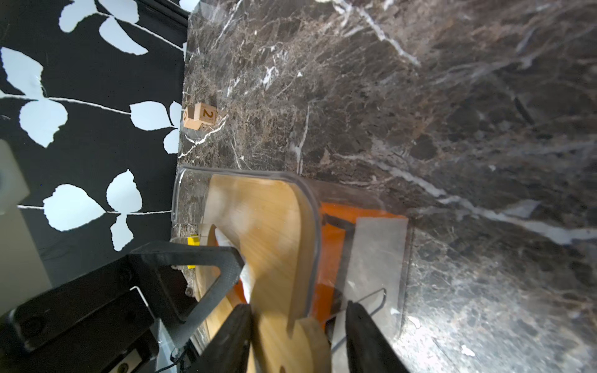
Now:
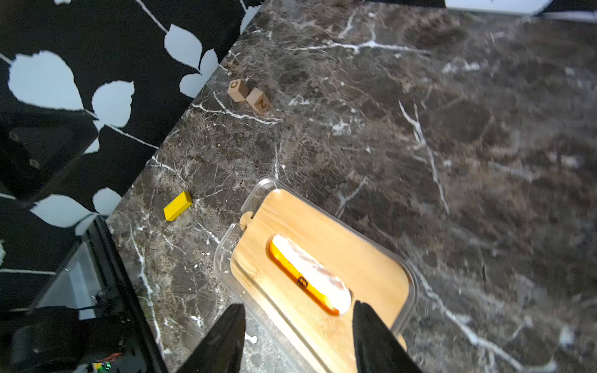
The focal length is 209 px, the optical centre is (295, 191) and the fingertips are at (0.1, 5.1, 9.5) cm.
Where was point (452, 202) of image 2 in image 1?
[418, 46]
